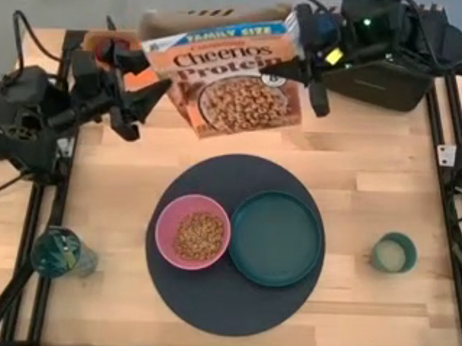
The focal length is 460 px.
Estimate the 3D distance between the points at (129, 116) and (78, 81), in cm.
8.5
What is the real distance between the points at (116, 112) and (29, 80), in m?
0.125
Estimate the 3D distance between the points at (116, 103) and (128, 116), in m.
0.026
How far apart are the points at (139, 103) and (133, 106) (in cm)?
1.8
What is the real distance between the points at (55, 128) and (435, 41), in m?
0.570
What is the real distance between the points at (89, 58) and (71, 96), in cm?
8.0
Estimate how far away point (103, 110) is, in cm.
70.8
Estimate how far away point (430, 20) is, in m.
0.640
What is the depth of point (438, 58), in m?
0.625
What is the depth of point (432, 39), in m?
0.627
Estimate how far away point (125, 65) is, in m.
0.743
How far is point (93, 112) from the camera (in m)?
0.704
